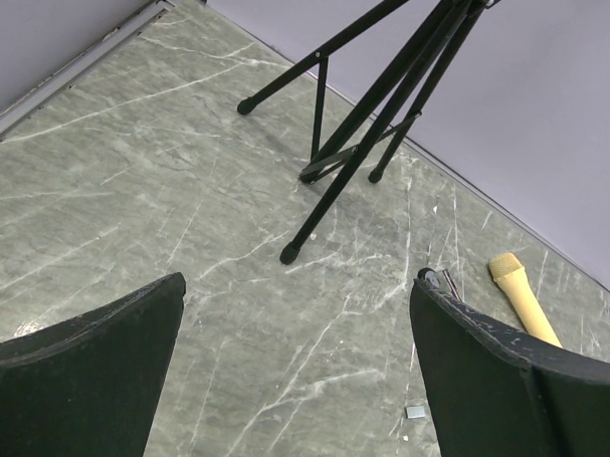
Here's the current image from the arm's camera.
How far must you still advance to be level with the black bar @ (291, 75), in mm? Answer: About 352 mm, forward only.
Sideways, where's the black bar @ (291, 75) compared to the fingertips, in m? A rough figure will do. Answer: Roughly 0.02 m to the left for the black bar @ (291, 75).
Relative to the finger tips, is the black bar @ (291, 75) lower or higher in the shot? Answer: In the shot, the black bar @ (291, 75) appears higher than the finger tips.
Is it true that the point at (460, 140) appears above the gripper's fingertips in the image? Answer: Yes.
